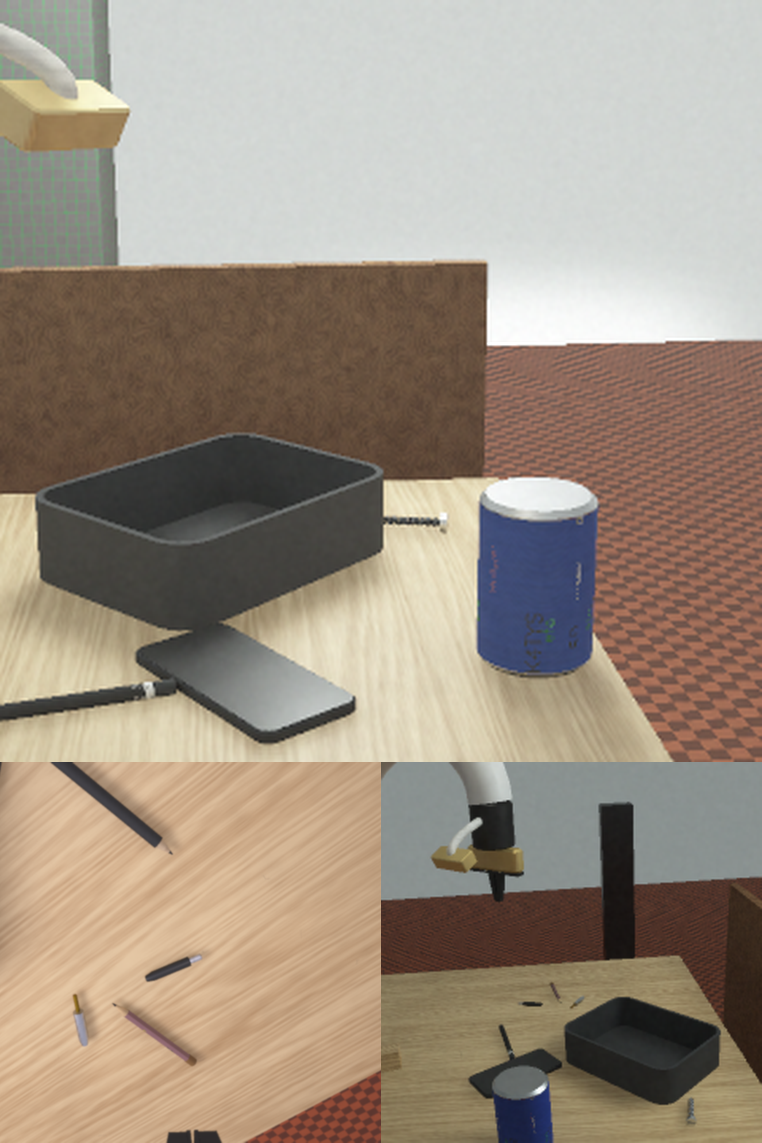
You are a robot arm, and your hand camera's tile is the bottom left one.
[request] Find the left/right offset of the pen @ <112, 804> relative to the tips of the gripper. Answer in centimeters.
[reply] Around 3.6 cm to the left.
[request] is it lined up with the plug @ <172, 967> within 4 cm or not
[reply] no
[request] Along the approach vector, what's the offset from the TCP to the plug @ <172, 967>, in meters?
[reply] 0.243 m in the pointing direction.
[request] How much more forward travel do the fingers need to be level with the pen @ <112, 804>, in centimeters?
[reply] 24.0 cm along the approach axis.
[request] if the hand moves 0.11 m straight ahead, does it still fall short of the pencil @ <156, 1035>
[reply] yes
